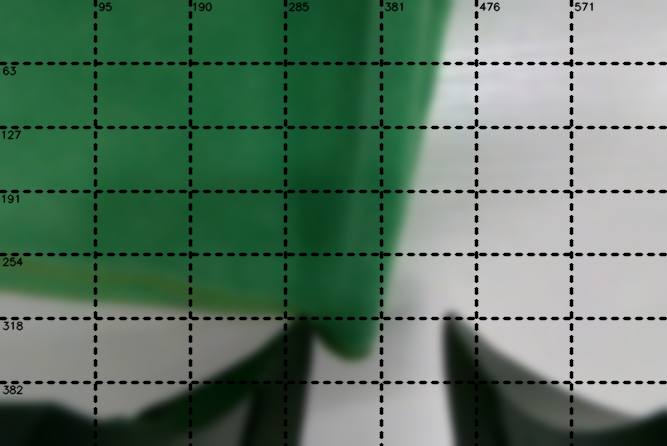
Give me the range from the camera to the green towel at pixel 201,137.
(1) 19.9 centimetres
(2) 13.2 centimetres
2
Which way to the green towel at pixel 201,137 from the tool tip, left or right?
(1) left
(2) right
1
